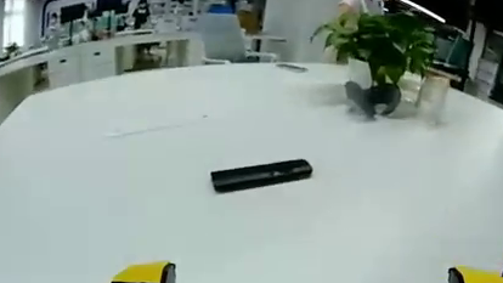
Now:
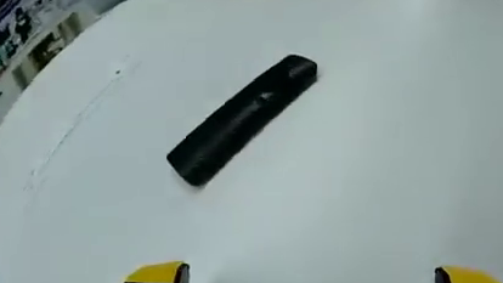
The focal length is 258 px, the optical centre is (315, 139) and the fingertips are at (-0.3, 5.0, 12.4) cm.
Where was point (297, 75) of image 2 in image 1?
[297, 172]
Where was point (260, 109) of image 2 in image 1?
[269, 177]
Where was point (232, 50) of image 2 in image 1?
[276, 141]
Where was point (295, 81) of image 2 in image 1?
[295, 174]
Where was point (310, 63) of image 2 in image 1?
[309, 168]
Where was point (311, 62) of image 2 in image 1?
[310, 168]
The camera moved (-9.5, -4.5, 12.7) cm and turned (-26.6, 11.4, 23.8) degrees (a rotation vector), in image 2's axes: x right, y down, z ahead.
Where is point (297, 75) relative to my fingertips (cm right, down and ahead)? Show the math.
In image 1: (297, 172)
Lens distortion: small
Without the rotation = (297, 172) rotated by (26.6, -11.4, -23.8) degrees = (233, 67)
Shift in x = 233 - 297 = -64 px
Pixels from centre = 233 - 315 = -82 px
Depth = (focal length * move right - pixels from centre * move ahead) / shift = (258 * (-9.5) - (-82) * 12.7) / (-64) = (-2451 - (-1041.4)) / (-64) = -1409.6 / (-64) = 22.0 cm
Right of the camera ≈ -1.6 cm
Down from the camera ≈ -5.6 cm
Offset = (right, down, depth) - fingertips = (-1.6, -5.6, 22.0) - (-0.3, 5.0, 12.4) = (-1.3, -10.6, 9.6) cm
Between the fingers? no
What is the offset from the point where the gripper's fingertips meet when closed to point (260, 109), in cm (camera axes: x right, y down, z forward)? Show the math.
In image 1: (269, 177)
Lens distortion: small
Without the rotation = (269, 177) rotated by (26.6, -11.4, -23.8) degrees = (207, 85)
Shift in x = 207 - 260 = -53 px
Pixels from centre = 207 - 315 = -108 px
Depth = (focal length * move right - pixels from centre * move ahead) / shift = (258 * (-9.5) - (-108) * 12.7) / (-53) = (-2451 - (-1371.6)) / (-53) = -1079.4 / (-53) = 20.4 cm
Right of the camera = (x - centre x) * depth / focal length = (260 - 315) * 20.4 / 258 = -4.3 cm
Down from the camera = (y - centre y) * depth / focal length = (109 - 139) * 20.4 / 258 = -2.4 cm
Offset = (right, down, depth) - fingertips = (-4.3, -2.4, 20.4) - (-0.3, 5.0, 12.4) = (-4.0, -7.4, 8.0) cm
Between the fingers? no
